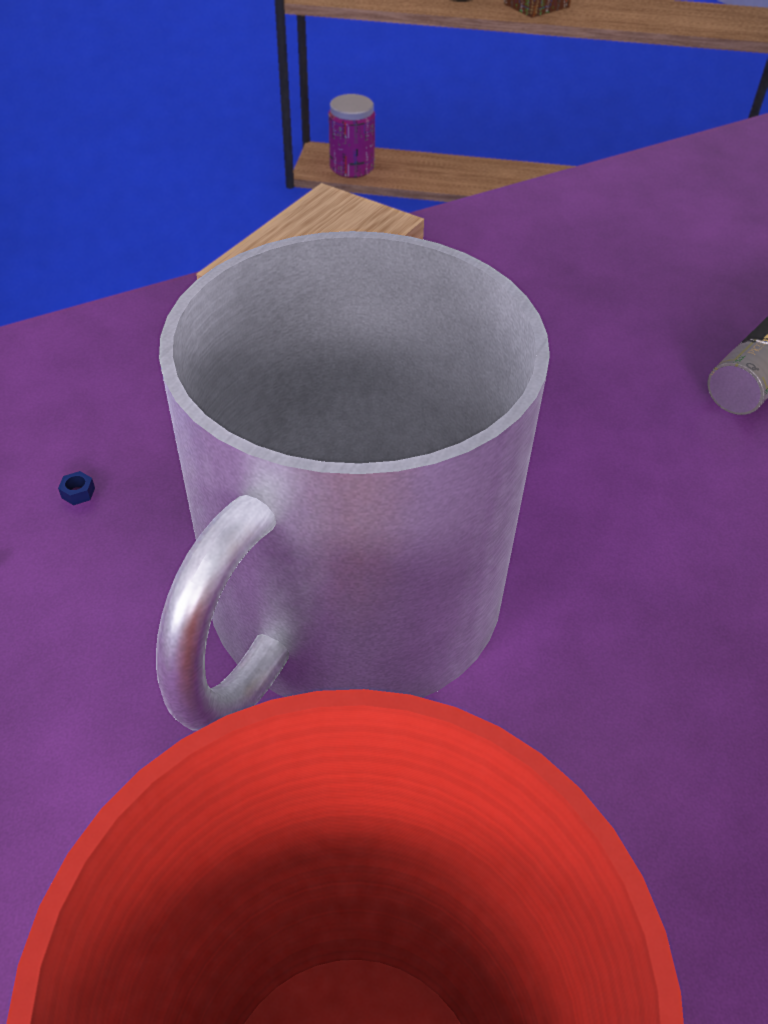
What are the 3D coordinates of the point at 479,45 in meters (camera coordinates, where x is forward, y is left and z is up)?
(2.278, -0.237, 1.160)

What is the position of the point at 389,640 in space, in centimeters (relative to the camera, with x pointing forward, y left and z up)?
(22.6, -0.1, -3.2)

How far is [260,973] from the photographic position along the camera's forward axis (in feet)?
0.629

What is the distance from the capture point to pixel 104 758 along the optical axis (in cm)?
23.9

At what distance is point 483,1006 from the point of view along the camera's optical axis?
184 millimetres

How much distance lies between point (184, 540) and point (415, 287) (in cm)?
10.9

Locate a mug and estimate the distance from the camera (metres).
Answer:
[338, 532], 0.195 metres

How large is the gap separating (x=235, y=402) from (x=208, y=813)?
13.3 centimetres

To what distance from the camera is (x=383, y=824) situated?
6.63 inches

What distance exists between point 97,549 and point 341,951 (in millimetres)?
144

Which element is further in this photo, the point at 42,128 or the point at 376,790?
the point at 42,128

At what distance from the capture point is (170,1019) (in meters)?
0.163

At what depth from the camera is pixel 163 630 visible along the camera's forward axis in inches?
7.22

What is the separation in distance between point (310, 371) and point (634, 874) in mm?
176

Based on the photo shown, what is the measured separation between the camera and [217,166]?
1.845 meters

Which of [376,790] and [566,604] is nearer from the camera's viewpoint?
[376,790]

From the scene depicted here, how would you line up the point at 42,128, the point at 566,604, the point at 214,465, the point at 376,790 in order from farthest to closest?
the point at 42,128 > the point at 566,604 > the point at 214,465 > the point at 376,790

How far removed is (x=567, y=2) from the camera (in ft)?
5.098
